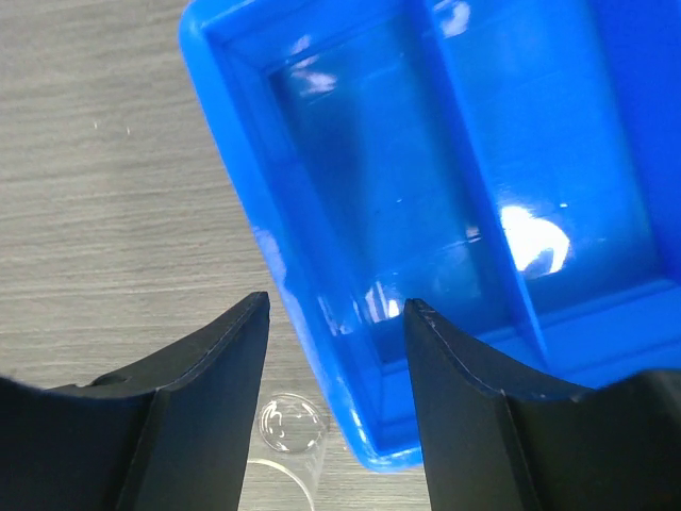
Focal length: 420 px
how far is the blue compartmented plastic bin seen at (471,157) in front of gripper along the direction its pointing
9.0 centimetres.
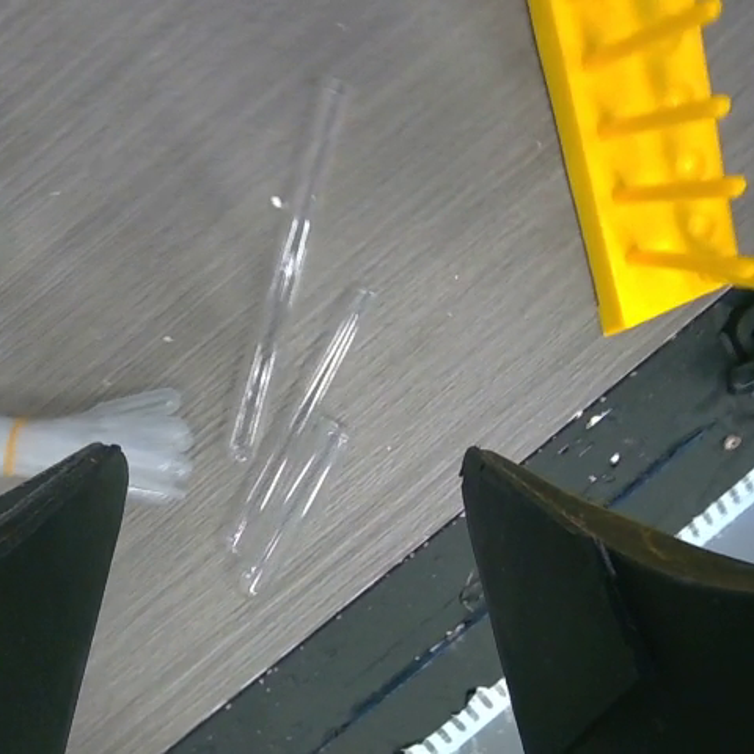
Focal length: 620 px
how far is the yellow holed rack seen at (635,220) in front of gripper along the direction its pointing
17.3 centimetres.
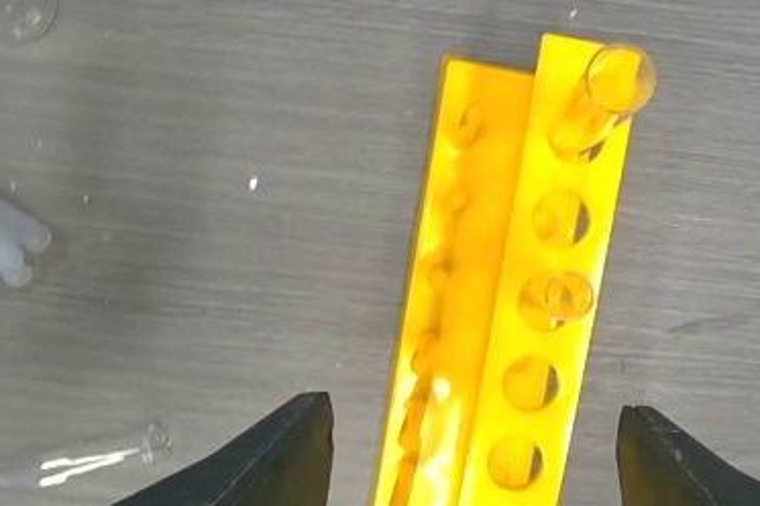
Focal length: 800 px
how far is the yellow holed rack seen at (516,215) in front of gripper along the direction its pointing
14.2 centimetres.
